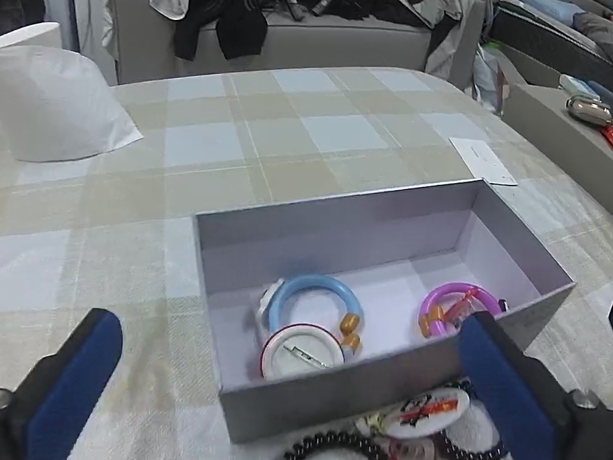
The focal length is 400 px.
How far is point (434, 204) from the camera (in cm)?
23.3
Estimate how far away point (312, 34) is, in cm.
115.9
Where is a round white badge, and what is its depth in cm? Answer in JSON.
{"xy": [300, 348], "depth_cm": 19.0}
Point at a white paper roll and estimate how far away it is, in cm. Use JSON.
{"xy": [54, 104], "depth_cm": 31.2}
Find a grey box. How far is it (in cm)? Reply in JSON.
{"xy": [400, 243], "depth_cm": 24.7}
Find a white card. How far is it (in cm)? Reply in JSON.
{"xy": [479, 157], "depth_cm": 38.3}
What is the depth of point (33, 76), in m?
0.294
